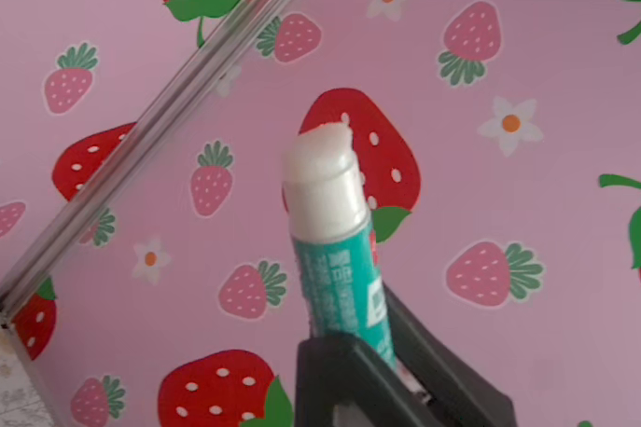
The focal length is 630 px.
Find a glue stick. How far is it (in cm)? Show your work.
Position in the image: (335, 300)
Edges: (295, 258), (373, 244)
Span in the image = √((373 - 295)² + (258 - 244)²) = 79 px
Actual span ≈ 2.1 cm
Depth = focal length × actual span / span in the image = 630 × 2.1 / 79 = 16.7 cm
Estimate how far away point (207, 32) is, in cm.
81.1
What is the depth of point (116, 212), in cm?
86.8
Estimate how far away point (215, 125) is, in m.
0.82
